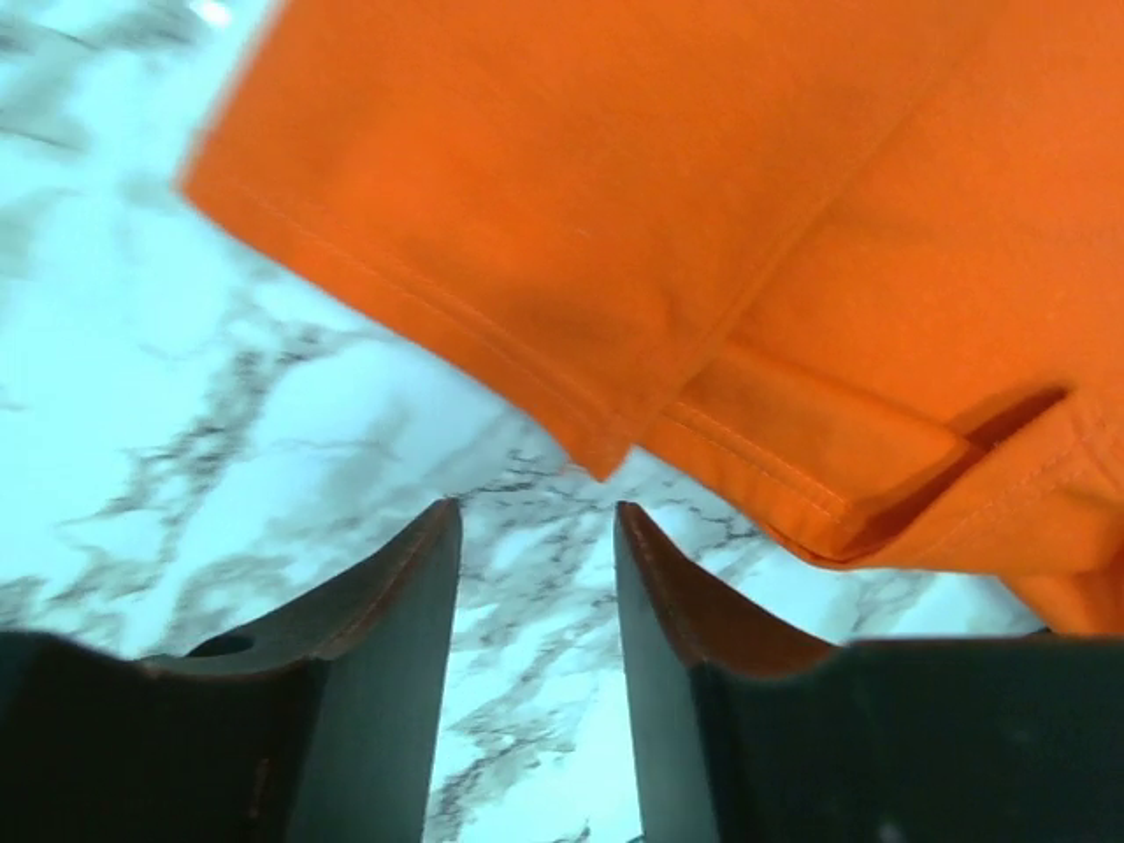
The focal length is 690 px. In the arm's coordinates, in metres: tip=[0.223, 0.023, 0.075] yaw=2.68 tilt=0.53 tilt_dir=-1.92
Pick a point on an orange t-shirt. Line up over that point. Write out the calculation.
Orange t-shirt: pixel (794, 246)
Where the gripper would land: (556, 434)
Offset right in the image ≈ 0.063 m
Offset up in the image ≈ 0.053 m
Image right, in the arm's axes = (cos(yaw), sin(yaw)) = (cos(2.68), sin(2.68)) = (-0.895, 0.445)
Image up, in the arm's axes = (-sin(yaw), cos(yaw)) = (-0.445, -0.895)
Move = offset right × image right + offset up × image up = 0.063 × (-0.895, 0.445) + 0.053 × (-0.445, -0.895) = (-0.080, -0.019) m
Target = tip + move = (0.223, 0.023) + (-0.080, -0.019) = (0.143, 0.004) m
Length of the move = √((-0.080)² + (-0.019)²) = 0.082 m
Already lined up (within 0.02 m)? 0.082 ≥ 0.02, so no
